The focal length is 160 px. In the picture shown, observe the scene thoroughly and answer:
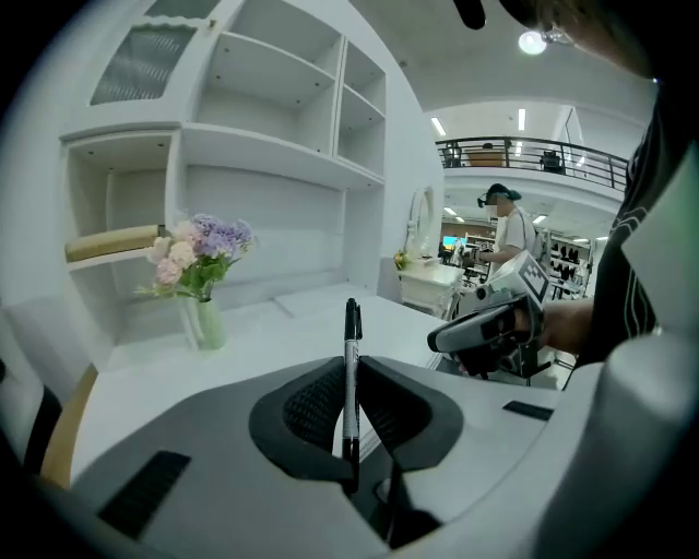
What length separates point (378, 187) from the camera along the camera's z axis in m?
0.70

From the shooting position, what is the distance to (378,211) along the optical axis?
0.72 metres

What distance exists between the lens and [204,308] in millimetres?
309

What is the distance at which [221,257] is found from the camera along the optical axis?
0.928ft

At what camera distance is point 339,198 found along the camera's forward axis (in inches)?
32.61

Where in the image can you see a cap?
(501, 190)

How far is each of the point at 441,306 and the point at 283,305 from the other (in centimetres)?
118.3

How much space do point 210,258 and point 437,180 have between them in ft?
8.10

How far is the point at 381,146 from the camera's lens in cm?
62.7

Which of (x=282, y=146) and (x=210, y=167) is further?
(x=210, y=167)

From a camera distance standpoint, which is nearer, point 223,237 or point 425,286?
point 223,237

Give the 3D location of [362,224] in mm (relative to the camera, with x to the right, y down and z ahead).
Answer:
(71, -269, 802)

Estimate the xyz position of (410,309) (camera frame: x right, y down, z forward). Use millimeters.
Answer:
(264, 134, 668)

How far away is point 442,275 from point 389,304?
937 mm

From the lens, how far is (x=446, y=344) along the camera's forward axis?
0.538 ft

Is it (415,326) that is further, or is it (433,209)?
(433,209)

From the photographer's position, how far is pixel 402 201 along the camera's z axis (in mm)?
1292

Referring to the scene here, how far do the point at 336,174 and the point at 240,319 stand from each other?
0.64m
